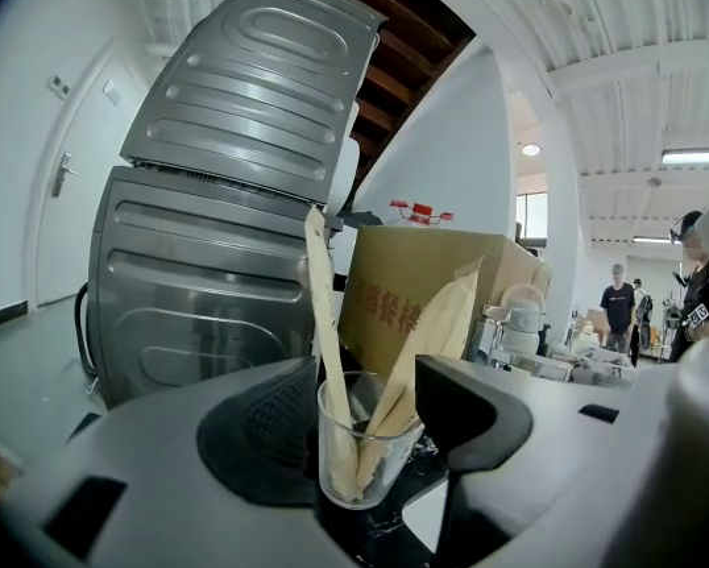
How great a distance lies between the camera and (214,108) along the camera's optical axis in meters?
0.270

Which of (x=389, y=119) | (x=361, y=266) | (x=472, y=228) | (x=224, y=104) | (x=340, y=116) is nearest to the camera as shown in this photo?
(x=224, y=104)

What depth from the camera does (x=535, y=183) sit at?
138.70 inches

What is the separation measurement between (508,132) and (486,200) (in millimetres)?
425

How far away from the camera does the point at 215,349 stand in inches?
14.74

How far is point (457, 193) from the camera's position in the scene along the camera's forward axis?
101.1cm

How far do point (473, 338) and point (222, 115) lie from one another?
63.7 cm

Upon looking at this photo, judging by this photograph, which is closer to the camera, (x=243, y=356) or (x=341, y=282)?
(x=243, y=356)

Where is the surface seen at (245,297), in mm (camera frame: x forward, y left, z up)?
(387, 224, -30)

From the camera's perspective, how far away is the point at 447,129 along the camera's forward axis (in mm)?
1079

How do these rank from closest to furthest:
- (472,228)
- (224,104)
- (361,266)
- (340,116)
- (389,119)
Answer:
(224,104), (340,116), (361,266), (472,228), (389,119)

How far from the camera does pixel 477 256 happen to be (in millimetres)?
350

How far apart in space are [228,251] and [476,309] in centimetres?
49.7

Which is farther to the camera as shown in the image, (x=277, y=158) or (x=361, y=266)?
(x=361, y=266)

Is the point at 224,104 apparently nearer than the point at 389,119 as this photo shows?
Yes

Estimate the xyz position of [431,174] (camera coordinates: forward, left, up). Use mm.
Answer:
(1210, -541, 768)

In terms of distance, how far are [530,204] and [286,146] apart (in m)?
6.425

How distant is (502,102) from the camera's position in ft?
2.269

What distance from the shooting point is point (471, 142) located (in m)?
0.918

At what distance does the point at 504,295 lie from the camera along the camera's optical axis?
34.0cm

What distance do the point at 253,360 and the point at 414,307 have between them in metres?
0.391

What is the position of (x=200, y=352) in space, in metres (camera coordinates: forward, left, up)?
(0.361, 0.323, -0.151)

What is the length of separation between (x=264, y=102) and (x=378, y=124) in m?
1.472
